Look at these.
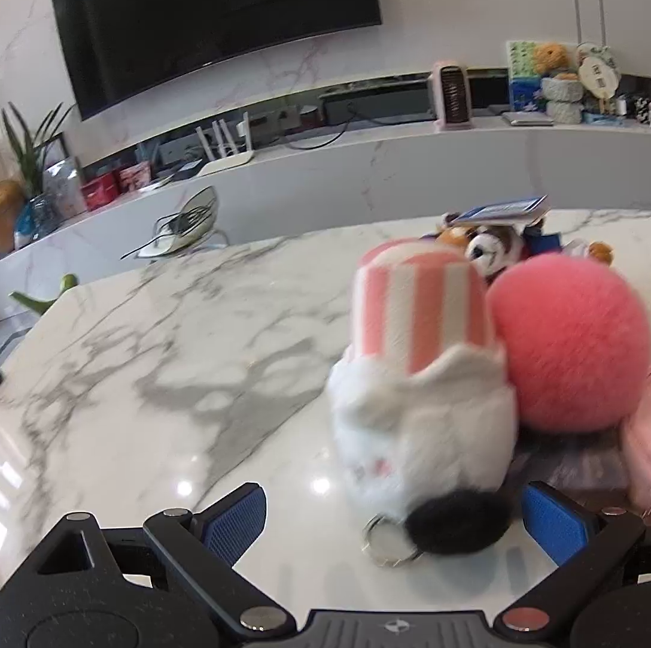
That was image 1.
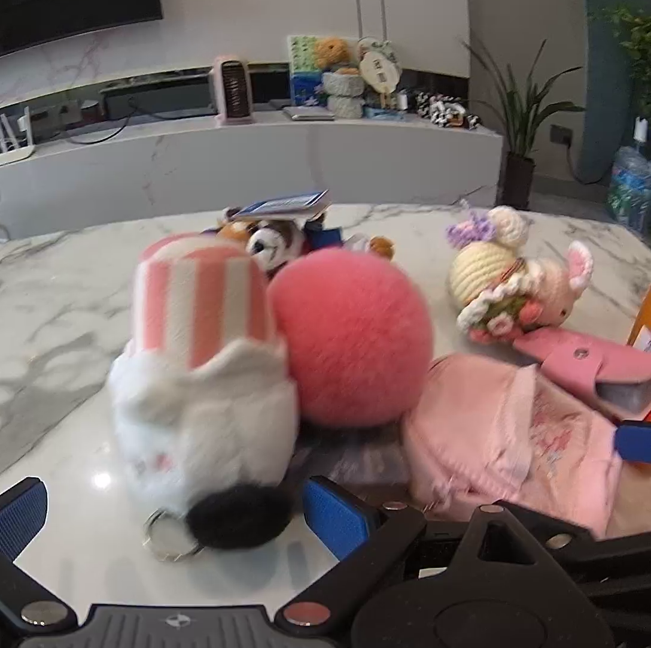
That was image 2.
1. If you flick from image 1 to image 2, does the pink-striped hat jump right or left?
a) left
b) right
a)
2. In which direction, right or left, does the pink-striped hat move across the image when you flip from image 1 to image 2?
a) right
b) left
b)
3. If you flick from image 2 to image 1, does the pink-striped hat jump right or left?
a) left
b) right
b)
